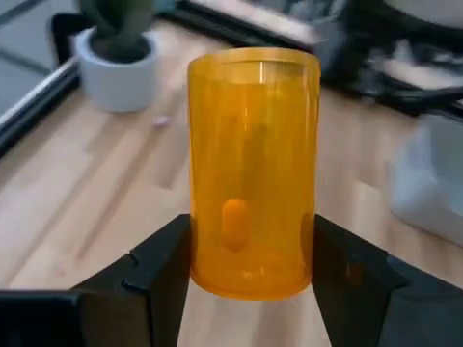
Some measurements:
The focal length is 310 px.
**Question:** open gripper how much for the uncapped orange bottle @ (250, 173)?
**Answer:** Around 1.5 in, I'd say.

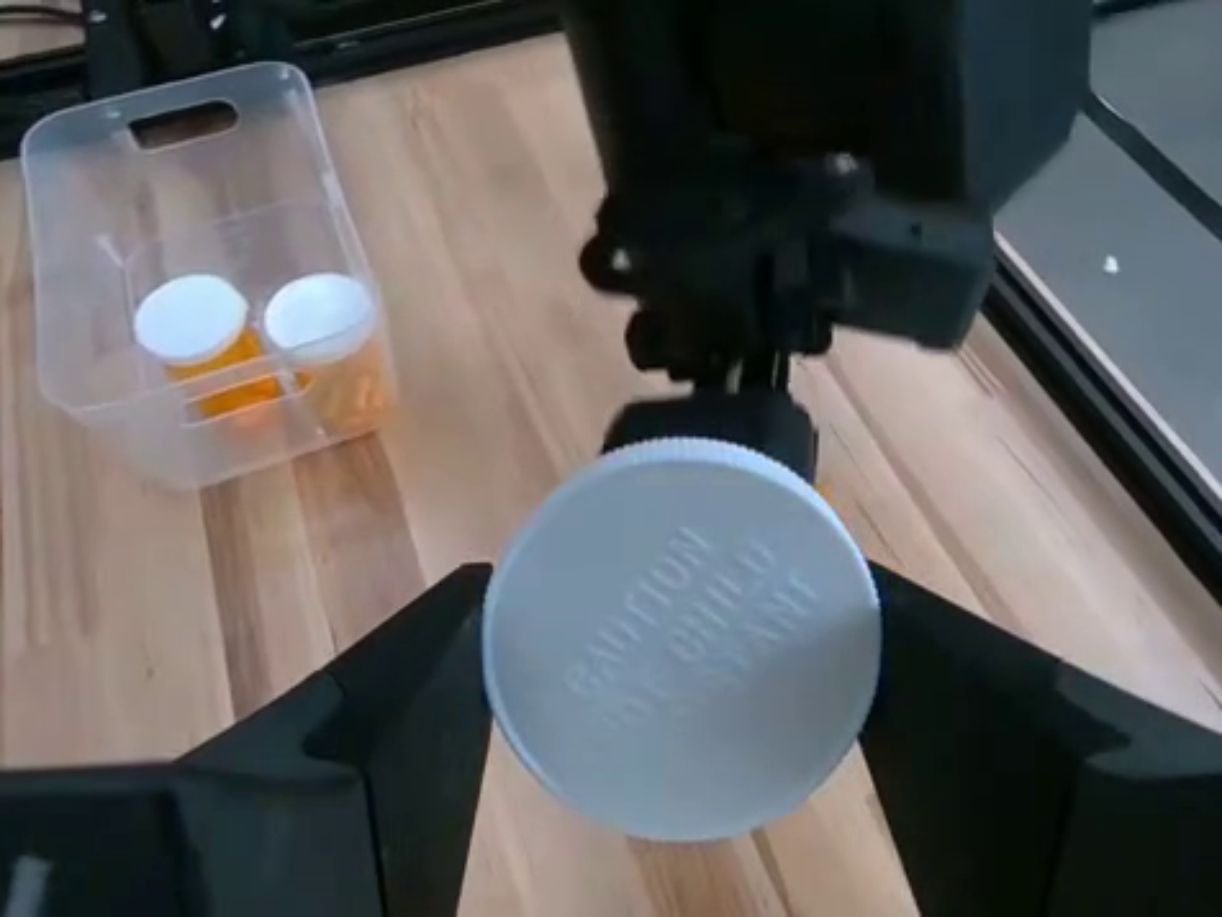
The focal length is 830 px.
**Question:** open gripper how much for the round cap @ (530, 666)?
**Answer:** Around 1.7 in, I'd say.

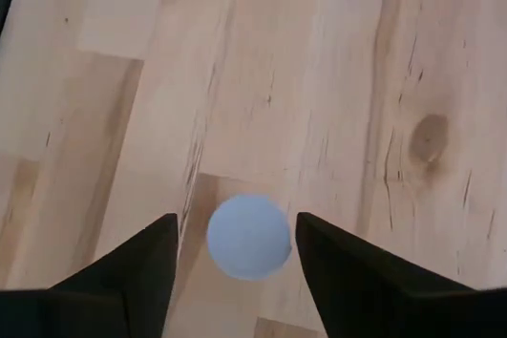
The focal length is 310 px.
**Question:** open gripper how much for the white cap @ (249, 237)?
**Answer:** Around 1.0 in, I'd say.

